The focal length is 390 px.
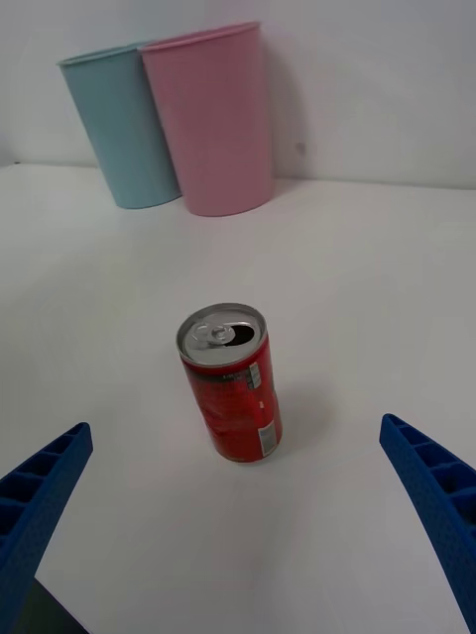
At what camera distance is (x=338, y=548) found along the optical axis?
0.219 m

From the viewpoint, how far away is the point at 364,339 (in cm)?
34.1

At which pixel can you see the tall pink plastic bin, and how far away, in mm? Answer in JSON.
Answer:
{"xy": [212, 125], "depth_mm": 502}

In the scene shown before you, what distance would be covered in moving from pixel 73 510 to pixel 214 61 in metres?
0.484

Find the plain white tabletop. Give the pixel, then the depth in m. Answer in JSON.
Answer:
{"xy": [377, 278], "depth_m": 0.403}

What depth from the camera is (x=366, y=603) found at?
0.197m

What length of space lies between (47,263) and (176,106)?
0.283m

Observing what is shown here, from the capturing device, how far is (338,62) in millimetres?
516

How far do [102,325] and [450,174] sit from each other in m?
0.495

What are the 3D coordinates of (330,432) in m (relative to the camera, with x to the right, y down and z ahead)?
(0.069, 0.080, 0.276)

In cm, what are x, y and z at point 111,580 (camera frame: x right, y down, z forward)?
(-7.2, 15.3, 22.6)

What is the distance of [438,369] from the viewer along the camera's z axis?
30.1cm

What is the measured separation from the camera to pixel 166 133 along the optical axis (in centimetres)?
54.5

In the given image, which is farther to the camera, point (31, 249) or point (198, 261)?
point (31, 249)

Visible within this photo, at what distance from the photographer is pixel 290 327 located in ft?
1.209

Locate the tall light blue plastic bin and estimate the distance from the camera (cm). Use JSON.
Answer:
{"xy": [114, 128], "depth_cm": 57.9}

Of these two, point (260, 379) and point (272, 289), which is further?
point (272, 289)

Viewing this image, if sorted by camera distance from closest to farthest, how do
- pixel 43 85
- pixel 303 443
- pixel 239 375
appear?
1. pixel 239 375
2. pixel 303 443
3. pixel 43 85

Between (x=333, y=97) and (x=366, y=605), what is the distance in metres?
0.584

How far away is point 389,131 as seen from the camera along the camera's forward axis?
53.6cm
